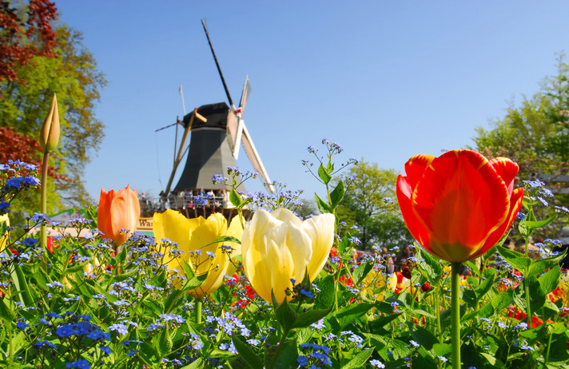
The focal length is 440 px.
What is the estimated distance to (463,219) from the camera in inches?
38.9

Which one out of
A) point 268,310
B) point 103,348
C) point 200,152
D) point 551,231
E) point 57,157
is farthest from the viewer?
point 200,152

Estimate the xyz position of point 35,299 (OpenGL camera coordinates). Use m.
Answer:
(-0.94, -0.43, -1.67)

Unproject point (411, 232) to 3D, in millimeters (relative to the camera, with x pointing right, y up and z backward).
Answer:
(317, -121, -1111)

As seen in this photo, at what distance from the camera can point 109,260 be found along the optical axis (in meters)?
2.06

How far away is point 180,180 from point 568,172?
26475mm

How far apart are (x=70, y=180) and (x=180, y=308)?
18232 mm

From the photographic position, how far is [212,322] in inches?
59.5

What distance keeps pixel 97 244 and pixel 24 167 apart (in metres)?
0.60

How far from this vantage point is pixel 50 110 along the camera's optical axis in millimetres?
2176

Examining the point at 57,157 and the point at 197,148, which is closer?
the point at 57,157

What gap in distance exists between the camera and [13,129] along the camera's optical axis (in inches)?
738

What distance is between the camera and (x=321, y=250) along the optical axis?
1.10 m

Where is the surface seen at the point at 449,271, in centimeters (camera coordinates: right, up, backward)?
(83, -44, -224)

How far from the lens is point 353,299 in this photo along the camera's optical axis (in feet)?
6.64

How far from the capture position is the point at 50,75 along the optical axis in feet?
63.9

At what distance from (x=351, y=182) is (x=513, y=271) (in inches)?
60.2

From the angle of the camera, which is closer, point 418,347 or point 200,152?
point 418,347

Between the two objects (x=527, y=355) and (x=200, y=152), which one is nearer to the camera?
(x=527, y=355)

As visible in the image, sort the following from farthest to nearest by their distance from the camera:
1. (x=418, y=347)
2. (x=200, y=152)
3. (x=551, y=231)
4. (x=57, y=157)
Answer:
(x=200, y=152), (x=551, y=231), (x=57, y=157), (x=418, y=347)

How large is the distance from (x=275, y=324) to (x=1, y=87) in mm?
22423

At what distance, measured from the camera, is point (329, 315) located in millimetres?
1355

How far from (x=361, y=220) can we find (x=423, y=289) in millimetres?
34841
